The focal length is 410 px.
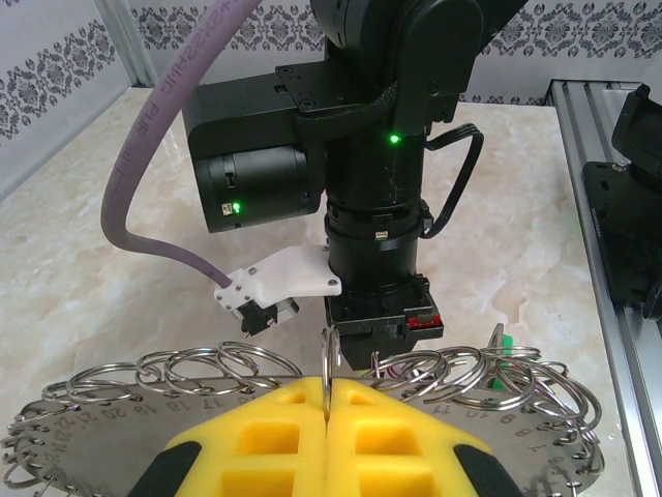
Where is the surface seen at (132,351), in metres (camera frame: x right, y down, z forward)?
(-0.173, 0.090, 0.366)

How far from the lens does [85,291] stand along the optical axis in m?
0.419

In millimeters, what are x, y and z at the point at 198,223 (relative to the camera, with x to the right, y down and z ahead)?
(-147, -33, 474)

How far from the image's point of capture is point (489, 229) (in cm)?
42.5

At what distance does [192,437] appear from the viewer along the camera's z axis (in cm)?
6.6

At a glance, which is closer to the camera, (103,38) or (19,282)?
(19,282)

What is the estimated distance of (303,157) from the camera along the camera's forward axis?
193mm

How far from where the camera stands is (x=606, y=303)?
0.355m

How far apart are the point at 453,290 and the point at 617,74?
1.550ft

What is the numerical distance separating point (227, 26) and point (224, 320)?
1.026 feet

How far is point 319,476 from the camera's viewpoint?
5.6cm

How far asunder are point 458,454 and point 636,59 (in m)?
0.722

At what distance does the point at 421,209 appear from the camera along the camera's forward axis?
23.8cm

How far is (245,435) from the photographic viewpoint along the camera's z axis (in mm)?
71

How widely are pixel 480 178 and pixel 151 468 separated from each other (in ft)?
1.598

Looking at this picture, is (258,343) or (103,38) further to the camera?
(103,38)

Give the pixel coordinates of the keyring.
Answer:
[212,368]

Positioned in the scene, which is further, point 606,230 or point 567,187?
point 567,187
